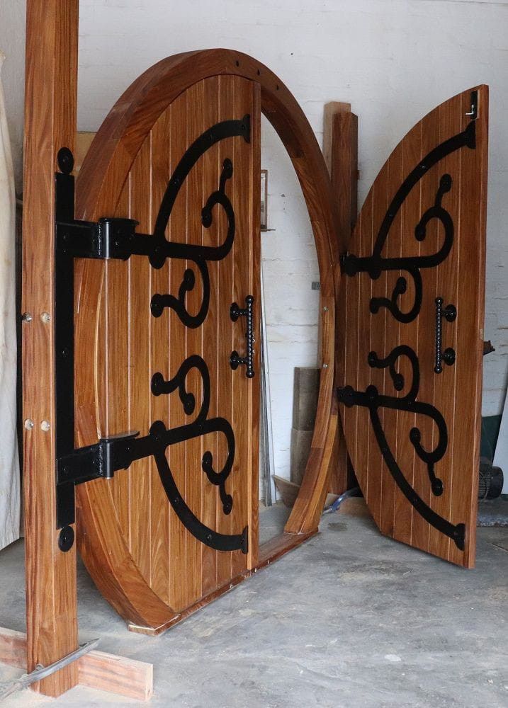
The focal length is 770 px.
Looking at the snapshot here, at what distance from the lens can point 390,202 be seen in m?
3.20

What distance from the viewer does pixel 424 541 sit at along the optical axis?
3.09 meters

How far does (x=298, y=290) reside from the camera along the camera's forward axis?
4.00 m

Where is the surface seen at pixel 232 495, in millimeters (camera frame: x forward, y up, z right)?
(2729, -500, -78)

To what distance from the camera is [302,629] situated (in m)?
2.41

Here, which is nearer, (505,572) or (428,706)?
(428,706)

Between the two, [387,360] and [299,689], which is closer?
[299,689]

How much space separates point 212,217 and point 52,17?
2.84 feet

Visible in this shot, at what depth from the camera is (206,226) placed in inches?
99.0

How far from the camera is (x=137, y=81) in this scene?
2156 mm

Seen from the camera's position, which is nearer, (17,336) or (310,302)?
(17,336)

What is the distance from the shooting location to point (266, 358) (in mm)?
3938

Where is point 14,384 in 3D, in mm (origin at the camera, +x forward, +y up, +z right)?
(2650, -103, -822)

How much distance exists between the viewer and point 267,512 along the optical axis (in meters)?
3.79

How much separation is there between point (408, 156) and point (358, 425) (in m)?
1.16

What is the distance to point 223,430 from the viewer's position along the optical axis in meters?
2.67

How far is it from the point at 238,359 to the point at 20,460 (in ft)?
2.98

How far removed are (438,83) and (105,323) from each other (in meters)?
2.73

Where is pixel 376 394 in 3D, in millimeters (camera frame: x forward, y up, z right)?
(3305, -171, 525)

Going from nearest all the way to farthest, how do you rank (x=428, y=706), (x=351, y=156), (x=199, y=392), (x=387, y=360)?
(x=428, y=706), (x=199, y=392), (x=387, y=360), (x=351, y=156)

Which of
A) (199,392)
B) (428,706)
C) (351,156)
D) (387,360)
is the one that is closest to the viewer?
(428,706)

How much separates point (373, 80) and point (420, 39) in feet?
1.10

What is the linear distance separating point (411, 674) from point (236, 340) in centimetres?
121
